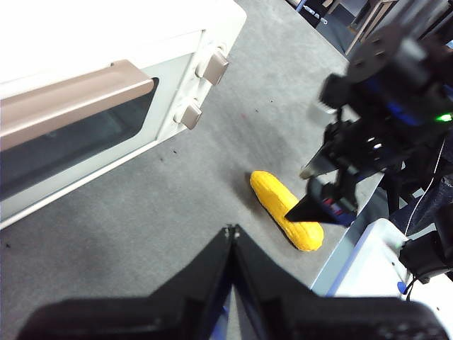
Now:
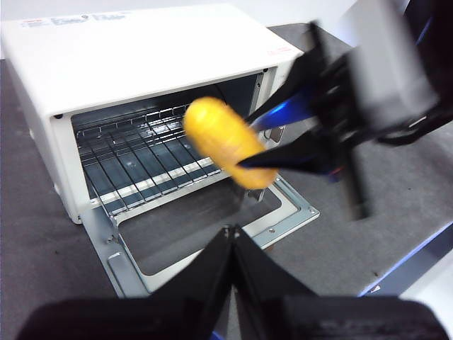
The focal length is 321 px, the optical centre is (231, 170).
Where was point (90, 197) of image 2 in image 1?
out of view
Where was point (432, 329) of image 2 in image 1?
on the gripper
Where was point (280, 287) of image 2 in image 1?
on the gripper
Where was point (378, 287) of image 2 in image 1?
hidden
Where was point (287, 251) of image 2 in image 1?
hidden
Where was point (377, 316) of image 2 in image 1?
on the gripper
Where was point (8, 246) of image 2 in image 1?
out of view
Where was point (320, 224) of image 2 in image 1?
hidden
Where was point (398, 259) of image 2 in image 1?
[319, 267]
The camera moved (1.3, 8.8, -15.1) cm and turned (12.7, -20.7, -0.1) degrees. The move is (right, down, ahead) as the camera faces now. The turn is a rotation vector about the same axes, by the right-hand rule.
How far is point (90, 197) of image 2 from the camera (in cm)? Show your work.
Match in image 1: out of view, so can't triangulate
Depth by eye ≈ 41.1 cm
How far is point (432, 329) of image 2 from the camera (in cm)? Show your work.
Match in image 1: it moves with the camera, so can't triangulate
Depth by eye ≈ 5.2 cm
